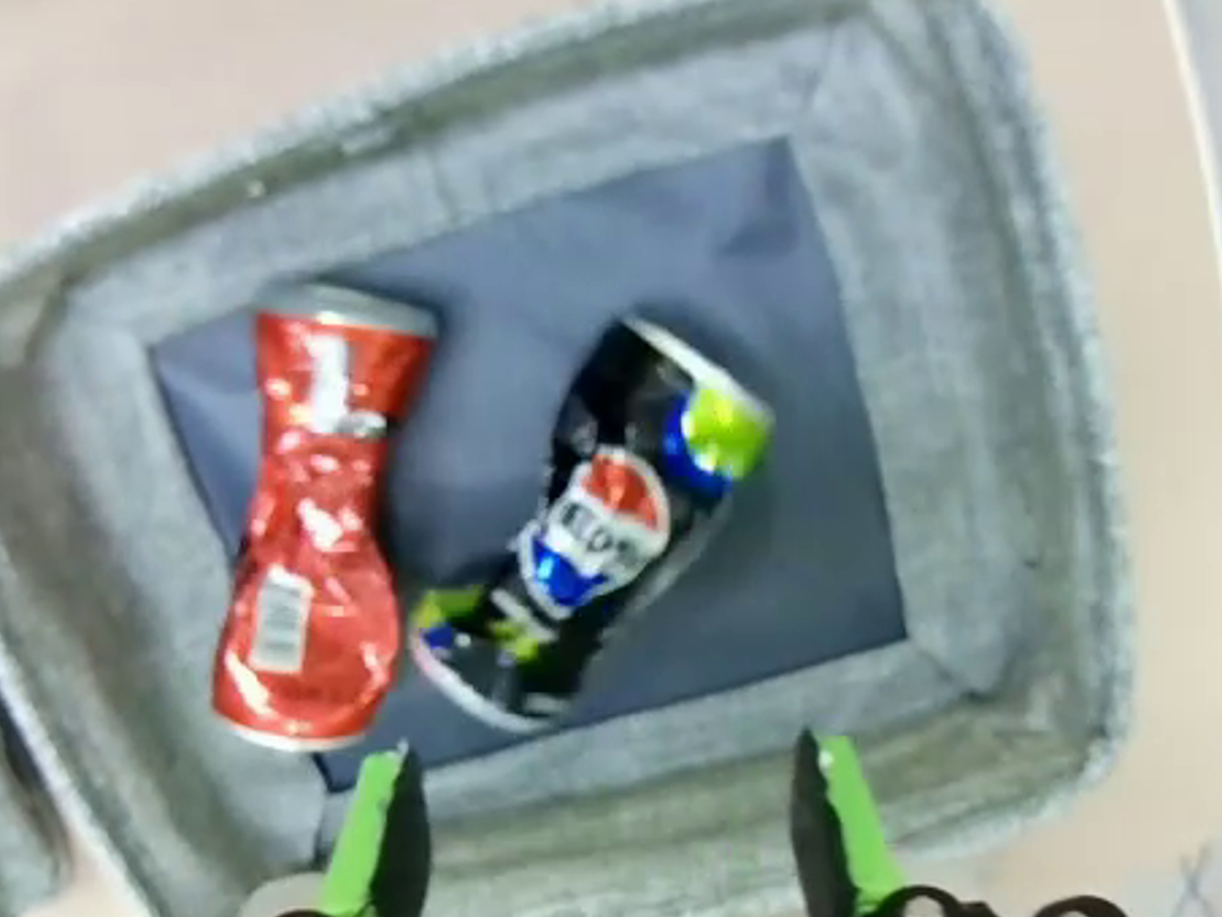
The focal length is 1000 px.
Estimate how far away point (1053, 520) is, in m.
0.253
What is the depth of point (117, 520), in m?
0.293
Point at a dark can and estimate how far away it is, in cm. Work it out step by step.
Pixel: (658, 431)
Edge pixels: (468, 707), (709, 360)
Size in pixels = sqrt((709 - 468)^2 + (707 - 360)^2) = 422 px
True size: about 11.2 cm
Distance = focal length * true size / size in pixels = 1000 * 11.2 / 422 = 26.5 cm
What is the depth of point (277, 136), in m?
0.196
